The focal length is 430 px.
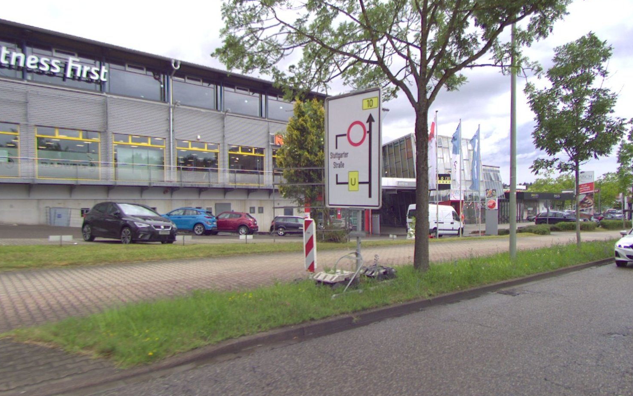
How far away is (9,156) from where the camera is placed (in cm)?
2208

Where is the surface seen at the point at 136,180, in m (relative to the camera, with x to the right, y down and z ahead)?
(-11.52, -1.11, 26.80)

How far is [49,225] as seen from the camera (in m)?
22.3

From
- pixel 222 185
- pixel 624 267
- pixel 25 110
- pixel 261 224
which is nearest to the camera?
pixel 624 267

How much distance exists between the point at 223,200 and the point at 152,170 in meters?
6.42

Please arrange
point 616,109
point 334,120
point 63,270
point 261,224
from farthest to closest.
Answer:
point 261,224 > point 616,109 > point 63,270 > point 334,120

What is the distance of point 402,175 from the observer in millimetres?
50674

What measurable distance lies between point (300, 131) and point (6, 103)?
16.6 m

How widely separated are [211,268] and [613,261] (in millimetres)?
13910

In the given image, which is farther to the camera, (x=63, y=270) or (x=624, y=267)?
(x=624, y=267)

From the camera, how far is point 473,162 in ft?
87.0

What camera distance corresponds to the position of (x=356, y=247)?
15.8 metres

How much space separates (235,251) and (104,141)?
55.2 ft

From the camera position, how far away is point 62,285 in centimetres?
737

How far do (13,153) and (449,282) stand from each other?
2366 cm

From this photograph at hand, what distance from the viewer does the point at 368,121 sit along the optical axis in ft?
24.8

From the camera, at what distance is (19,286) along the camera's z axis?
7141mm

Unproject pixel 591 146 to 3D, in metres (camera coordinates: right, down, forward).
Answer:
(9.50, -1.72, 15.42)

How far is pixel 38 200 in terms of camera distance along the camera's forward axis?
2290 centimetres

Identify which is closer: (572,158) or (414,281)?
(414,281)

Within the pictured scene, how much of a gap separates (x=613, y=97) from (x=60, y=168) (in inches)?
982

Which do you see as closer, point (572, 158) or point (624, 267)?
point (624, 267)

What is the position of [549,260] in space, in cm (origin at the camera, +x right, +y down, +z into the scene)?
(648, 169, 1223)
